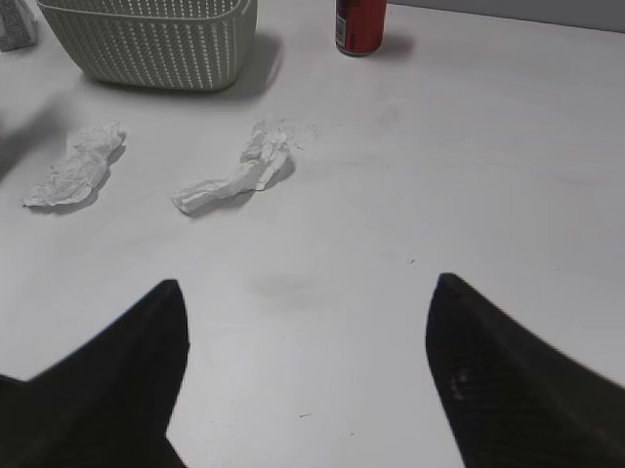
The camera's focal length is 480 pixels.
Prompt: Is a white packet visible? (Y/N)
Response: Y

